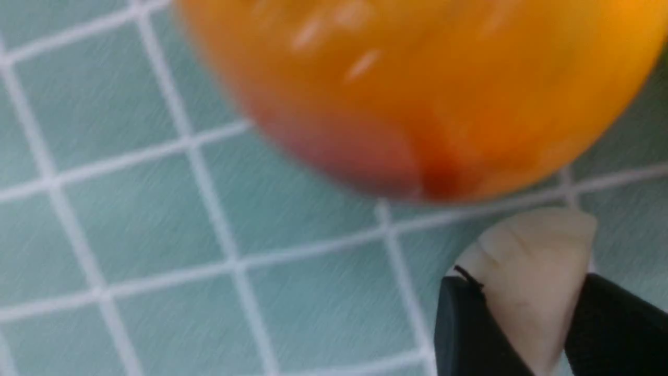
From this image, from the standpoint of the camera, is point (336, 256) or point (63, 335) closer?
point (336, 256)

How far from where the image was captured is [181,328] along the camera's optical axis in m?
0.15

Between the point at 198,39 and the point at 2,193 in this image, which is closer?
the point at 198,39

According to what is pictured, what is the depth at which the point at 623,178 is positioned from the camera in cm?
11.8

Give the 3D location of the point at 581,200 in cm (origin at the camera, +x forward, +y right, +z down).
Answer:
(12.1, 6.2, 0.2)

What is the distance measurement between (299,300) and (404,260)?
0.110ft

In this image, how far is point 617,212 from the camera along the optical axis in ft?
0.39

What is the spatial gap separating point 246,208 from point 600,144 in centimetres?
9.6

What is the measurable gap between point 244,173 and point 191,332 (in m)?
0.06

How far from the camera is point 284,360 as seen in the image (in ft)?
0.47

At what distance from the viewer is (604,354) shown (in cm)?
9.9

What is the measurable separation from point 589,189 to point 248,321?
0.10 m

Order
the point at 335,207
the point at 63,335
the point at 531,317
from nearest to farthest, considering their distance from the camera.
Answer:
the point at 531,317 → the point at 335,207 → the point at 63,335

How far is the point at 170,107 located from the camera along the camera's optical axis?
13.7 centimetres

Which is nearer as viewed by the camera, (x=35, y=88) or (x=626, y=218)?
(x=626, y=218)

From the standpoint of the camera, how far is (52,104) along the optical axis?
5.67 inches

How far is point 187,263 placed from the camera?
0.475 ft

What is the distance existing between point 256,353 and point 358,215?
0.06 meters

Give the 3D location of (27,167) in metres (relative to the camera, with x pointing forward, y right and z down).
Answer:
(0.149, -0.098, -0.008)

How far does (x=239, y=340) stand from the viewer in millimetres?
146

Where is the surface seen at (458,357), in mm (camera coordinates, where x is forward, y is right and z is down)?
(78, 20, 27)

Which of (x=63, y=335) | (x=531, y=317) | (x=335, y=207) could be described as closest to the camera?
(x=531, y=317)

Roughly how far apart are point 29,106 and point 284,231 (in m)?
0.09
